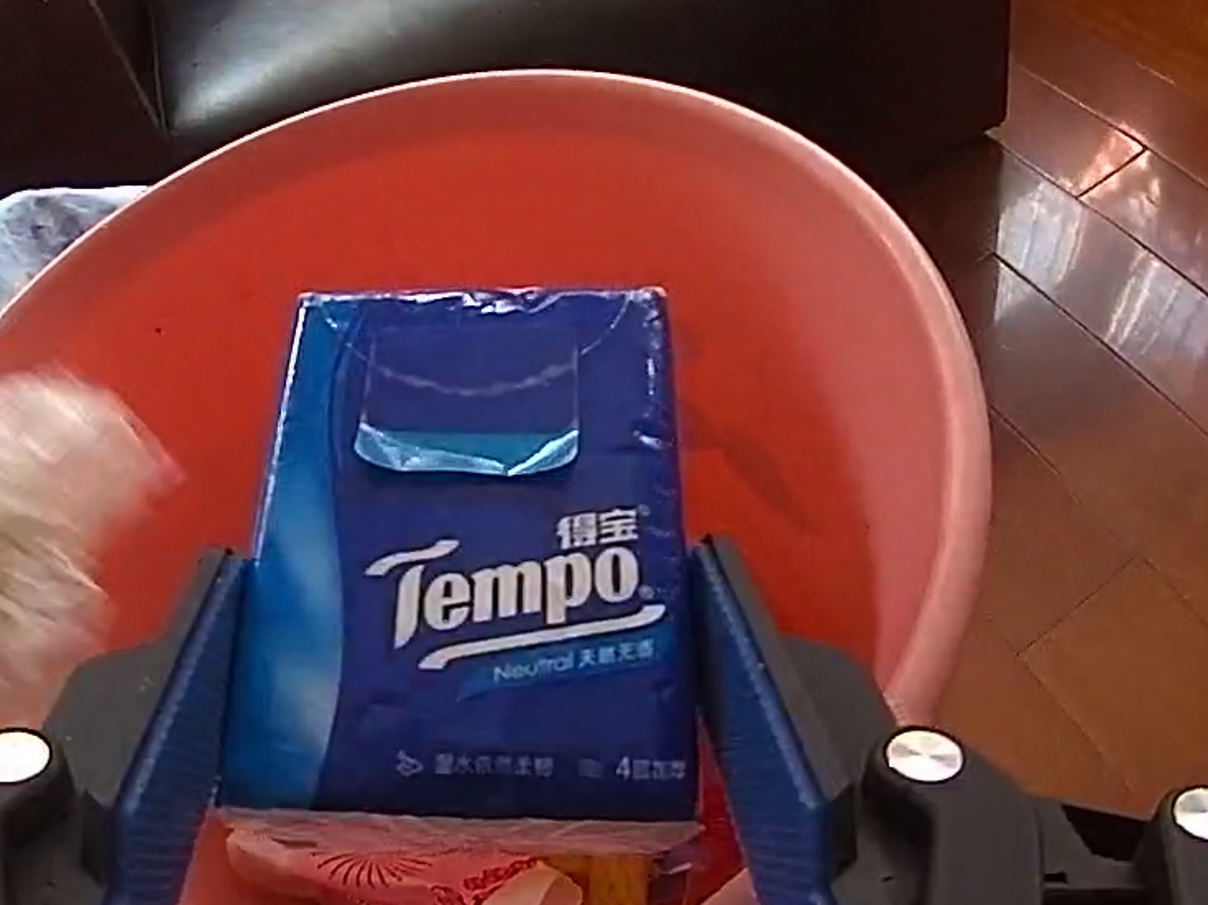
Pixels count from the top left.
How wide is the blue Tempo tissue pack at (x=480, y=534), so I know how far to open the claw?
The blue Tempo tissue pack at (x=480, y=534): about 0.051 m.
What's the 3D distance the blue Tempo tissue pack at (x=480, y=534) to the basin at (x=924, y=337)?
Roughly 0.085 m in a straight line.
